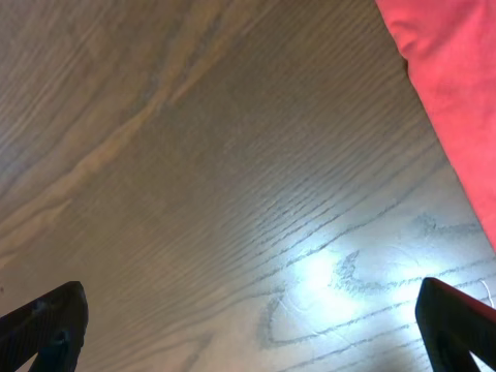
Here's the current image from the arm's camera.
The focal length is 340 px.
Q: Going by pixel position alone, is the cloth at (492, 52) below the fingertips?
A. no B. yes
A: A. no
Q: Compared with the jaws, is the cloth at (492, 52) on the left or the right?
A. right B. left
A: A. right
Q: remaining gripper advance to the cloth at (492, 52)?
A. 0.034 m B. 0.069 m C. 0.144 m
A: C. 0.144 m
